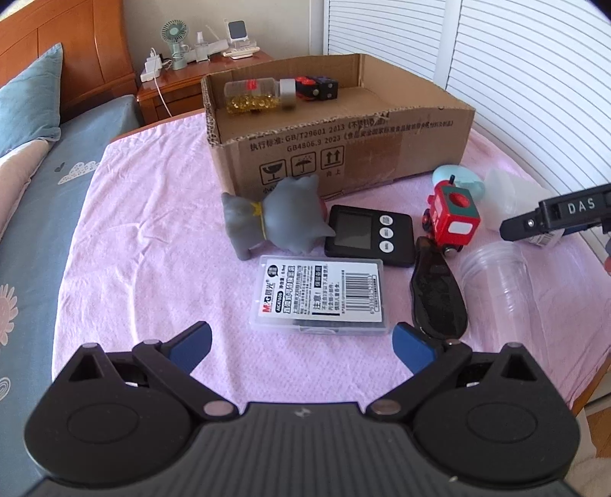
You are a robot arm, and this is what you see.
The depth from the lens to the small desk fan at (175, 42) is 74.0cm.
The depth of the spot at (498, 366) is 6.9cm.
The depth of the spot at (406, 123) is 20.9cm.
